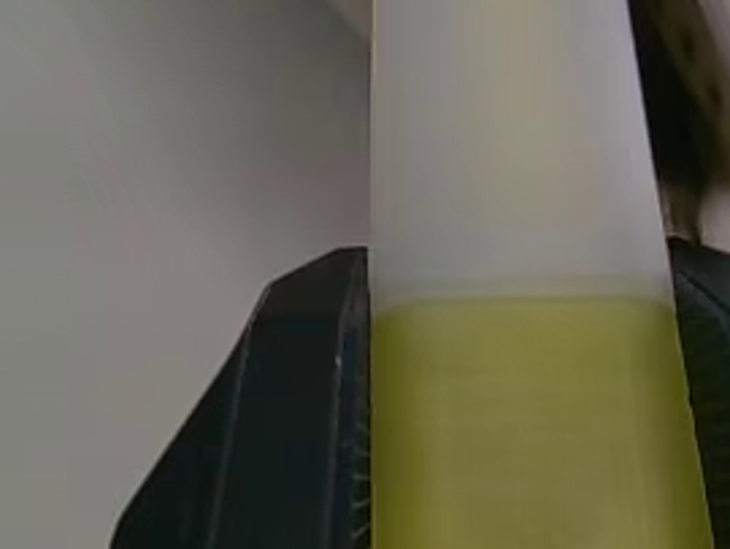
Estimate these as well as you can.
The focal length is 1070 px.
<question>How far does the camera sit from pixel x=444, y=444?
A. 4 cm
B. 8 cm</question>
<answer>B</answer>
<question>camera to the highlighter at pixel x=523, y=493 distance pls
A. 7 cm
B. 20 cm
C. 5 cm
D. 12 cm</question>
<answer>A</answer>
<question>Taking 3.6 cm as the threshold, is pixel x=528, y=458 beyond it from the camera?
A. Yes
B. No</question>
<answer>A</answer>
